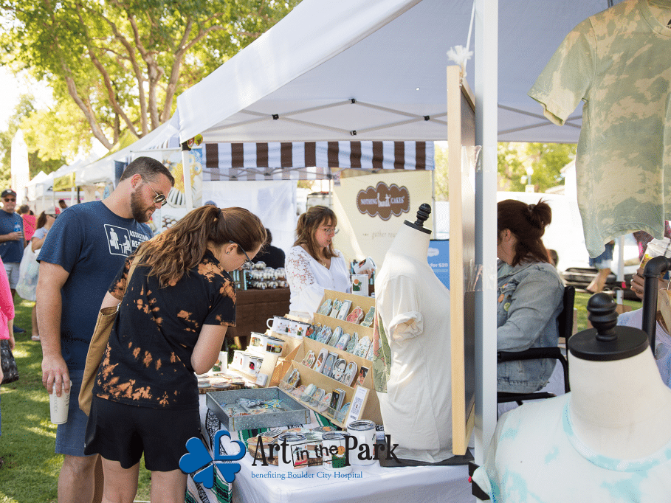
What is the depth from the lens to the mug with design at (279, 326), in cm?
320.1
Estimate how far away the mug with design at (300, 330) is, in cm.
300.0
